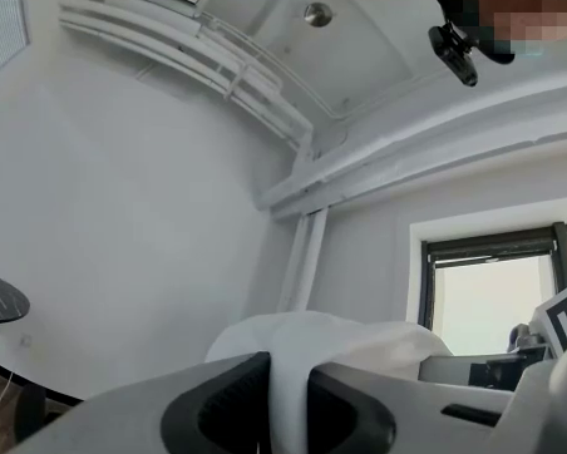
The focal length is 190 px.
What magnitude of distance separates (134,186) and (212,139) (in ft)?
2.78

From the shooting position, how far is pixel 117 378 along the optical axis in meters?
0.76

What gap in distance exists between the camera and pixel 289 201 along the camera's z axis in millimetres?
1783

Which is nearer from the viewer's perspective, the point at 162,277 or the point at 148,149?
the point at 162,277

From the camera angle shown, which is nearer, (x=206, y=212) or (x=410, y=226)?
(x=410, y=226)

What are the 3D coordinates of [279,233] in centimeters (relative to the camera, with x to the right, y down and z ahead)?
(-4.4, 6.9, 194.2)

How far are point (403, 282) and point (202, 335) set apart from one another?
1.46 meters

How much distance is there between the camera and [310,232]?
1.60 m

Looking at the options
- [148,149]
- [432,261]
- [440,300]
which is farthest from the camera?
[148,149]

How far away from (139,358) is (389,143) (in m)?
2.05

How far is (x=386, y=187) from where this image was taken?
1273 mm

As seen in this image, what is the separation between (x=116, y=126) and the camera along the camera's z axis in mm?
1165

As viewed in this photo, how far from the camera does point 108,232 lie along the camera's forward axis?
101.0 centimetres

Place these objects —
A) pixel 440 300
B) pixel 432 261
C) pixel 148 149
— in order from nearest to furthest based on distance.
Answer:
pixel 440 300 < pixel 432 261 < pixel 148 149

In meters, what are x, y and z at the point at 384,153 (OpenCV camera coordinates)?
(0.606, -0.456, 1.077)

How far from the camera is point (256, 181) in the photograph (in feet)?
6.29

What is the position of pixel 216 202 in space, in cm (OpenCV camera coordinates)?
(-57.5, -22.2, 159.0)

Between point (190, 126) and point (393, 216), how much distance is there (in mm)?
1874

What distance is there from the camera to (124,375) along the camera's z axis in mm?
799

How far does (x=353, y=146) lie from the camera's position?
1.02m

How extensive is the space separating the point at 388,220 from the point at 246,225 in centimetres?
117.2

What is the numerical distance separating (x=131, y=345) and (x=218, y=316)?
70.0cm

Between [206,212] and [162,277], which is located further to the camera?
[206,212]
